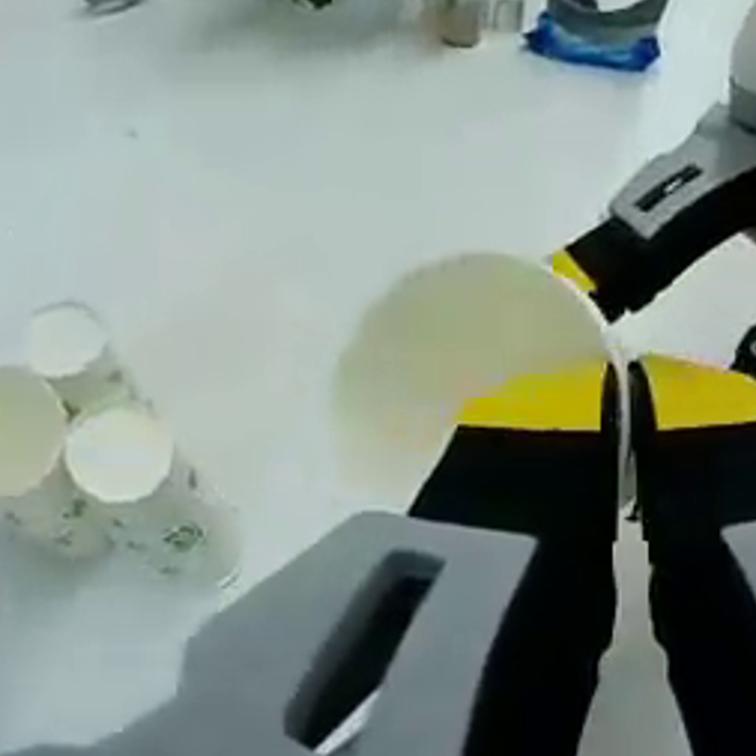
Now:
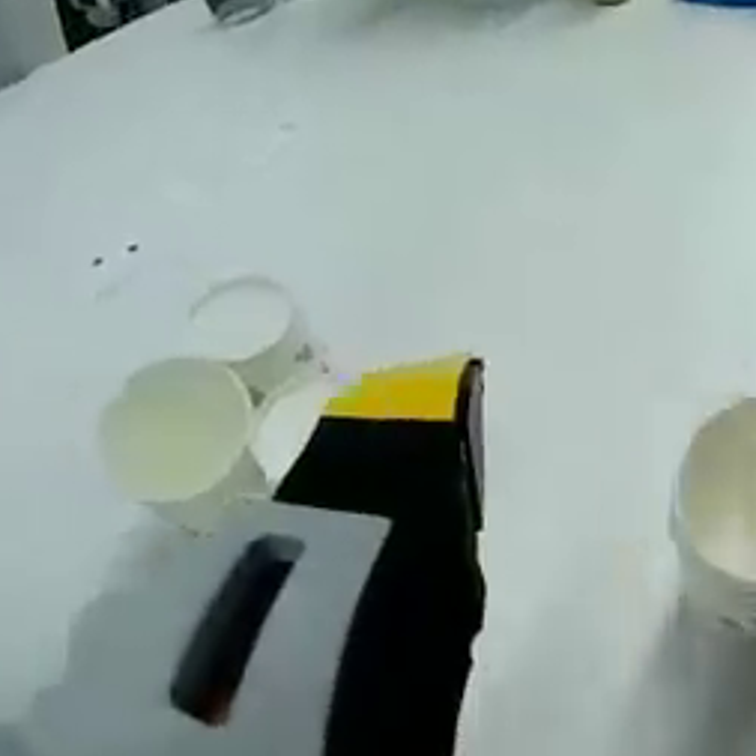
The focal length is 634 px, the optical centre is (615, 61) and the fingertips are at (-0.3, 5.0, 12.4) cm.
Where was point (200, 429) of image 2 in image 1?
[24, 434]
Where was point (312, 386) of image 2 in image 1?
[116, 410]
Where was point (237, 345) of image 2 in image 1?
[58, 361]
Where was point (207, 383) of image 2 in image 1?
[30, 394]
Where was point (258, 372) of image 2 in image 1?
[74, 388]
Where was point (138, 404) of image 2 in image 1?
out of view
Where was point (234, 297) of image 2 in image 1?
[58, 315]
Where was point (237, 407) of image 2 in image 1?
[54, 419]
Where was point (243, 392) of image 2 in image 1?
[59, 406]
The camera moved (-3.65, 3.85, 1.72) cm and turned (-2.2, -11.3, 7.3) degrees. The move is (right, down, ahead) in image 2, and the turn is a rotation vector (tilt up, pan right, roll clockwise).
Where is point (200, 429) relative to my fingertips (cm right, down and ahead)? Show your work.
In image 1: (24, 434)
Lens distortion: too large to triangulate
Depth ≈ 16.5 cm
Right of the camera ≈ -15.2 cm
Down from the camera ≈ 13.5 cm
Offset = (right, down, depth) − fingertips = (-15.2, 13.5, 16.5) − (-0.3, 5.0, 12.4) = (-14.9, 8.5, 4.1) cm
Between the fingers? no
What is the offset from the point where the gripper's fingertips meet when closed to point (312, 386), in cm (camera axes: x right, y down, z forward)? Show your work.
In image 1: (116, 410)
Lens distortion: too large to triangulate
Depth ≈ 19.3 cm
Right of the camera ≈ -11.3 cm
Down from the camera ≈ 12.1 cm
Offset = (right, down, depth) − fingertips = (-11.3, 12.1, 19.3) − (-0.3, 5.0, 12.4) = (-11.0, 7.1, 6.9) cm
Between the fingers? no
